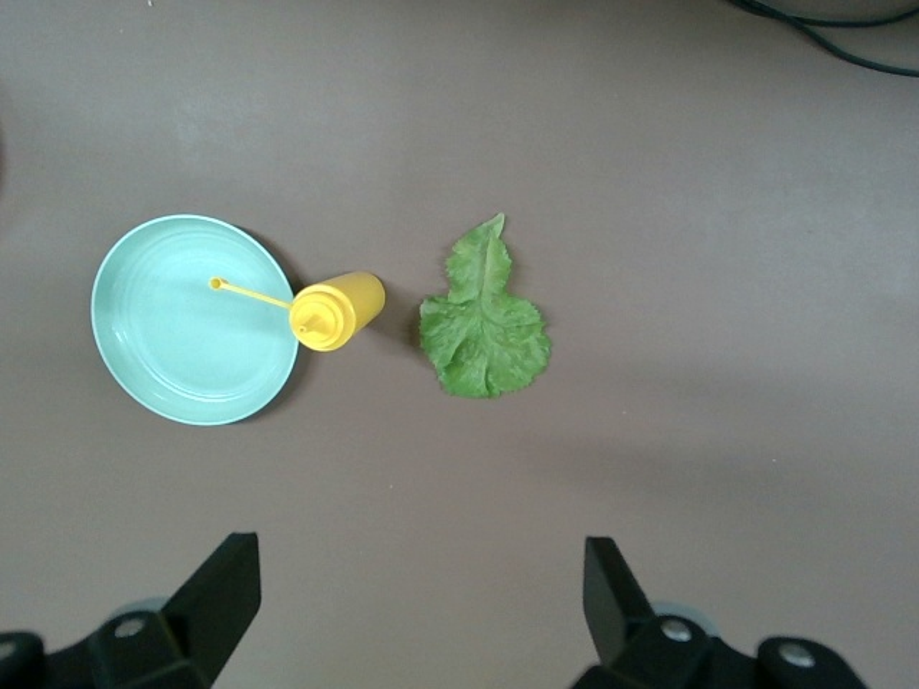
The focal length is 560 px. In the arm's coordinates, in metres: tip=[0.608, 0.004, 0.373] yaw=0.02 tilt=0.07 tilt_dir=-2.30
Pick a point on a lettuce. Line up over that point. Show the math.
Lettuce: pixel (483, 329)
Spot straight below the gripper: (467, 344)
Offset right in the image: about 0.014 m
Offset up in the image: about 0.015 m
Image right, in the arm's axes = (cos(yaw), sin(yaw)) = (cos(0.02), sin(0.02)) = (1.000, 0.020)
Image up, in the arm's axes = (-sin(yaw), cos(yaw)) = (-0.020, 1.000)
Move = offset right * image right + offset up * image up = 0.014 * (1.000, 0.020) + 0.015 * (-0.020, 1.000) = (0.014, 0.015) m
Target = tip + move = (0.608, 0.004) + (0.014, 0.015) = (0.622, 0.019) m
Distance to move = sqrt(0.014^2 + 0.015^2) = 0.021 m
Already lined up (within 0.02 m)? 0.021 >= 0.02, so no
